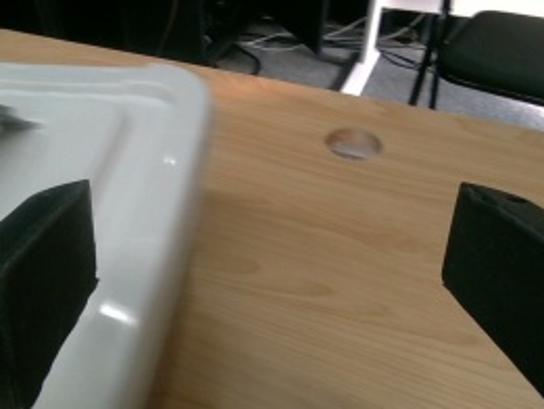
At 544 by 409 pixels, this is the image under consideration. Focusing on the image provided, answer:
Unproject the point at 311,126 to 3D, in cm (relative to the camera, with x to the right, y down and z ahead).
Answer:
(3.6, -7.4, 43.3)

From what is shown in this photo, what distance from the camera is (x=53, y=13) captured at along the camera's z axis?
1357mm

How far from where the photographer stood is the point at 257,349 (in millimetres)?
262

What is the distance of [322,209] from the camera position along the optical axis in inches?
13.71

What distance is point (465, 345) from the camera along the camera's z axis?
0.889 feet

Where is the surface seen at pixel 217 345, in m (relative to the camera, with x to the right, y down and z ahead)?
(-0.032, 0.081, 0.262)

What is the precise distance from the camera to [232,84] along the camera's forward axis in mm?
489

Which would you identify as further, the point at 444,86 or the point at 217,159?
the point at 444,86

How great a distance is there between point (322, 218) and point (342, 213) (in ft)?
0.055

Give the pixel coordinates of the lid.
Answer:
[128, 147]

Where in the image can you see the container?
(144,201)

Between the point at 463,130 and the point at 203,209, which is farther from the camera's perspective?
the point at 463,130

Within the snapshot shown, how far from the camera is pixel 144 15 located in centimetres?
148.4

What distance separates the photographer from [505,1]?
62.49 inches

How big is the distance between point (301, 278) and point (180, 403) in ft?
0.354

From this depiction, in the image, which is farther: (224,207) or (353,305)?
(224,207)

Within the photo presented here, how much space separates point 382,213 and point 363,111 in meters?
0.144

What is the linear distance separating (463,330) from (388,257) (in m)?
0.063

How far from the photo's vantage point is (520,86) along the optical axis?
931 mm
